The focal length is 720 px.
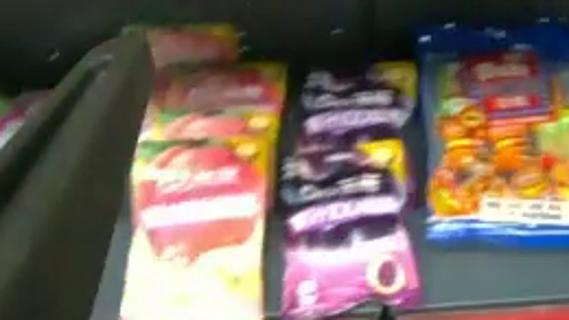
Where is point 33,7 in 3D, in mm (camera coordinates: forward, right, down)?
(701, -234, -145)

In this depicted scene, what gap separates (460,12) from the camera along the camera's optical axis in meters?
0.69

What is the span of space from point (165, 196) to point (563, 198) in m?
0.33

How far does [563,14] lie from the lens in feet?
2.25

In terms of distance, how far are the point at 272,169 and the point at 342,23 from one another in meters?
0.17

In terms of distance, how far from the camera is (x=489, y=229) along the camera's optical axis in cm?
57.1

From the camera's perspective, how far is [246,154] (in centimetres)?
62.7

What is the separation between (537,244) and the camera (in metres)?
0.58

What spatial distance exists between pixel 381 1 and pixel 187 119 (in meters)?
0.22

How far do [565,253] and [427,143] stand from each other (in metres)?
0.15

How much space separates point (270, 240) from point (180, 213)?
3.02 inches

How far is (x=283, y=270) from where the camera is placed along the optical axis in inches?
23.44

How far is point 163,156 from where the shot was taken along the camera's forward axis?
2.089 ft

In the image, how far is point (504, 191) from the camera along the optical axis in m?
0.58

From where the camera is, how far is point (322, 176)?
2.091 feet

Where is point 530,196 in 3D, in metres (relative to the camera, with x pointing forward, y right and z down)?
(0.578, 0.206, 0.031)

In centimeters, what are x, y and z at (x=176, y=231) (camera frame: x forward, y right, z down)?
(60.7, -8.5, 5.7)

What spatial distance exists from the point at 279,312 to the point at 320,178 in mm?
122
